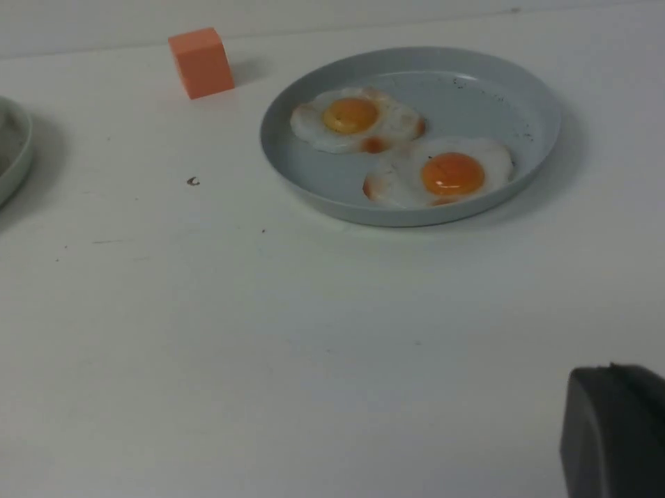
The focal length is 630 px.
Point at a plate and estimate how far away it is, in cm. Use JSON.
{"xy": [476, 95], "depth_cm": 44.0}
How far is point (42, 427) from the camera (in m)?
0.28
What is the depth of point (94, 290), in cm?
34.1
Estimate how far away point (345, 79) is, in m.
0.46
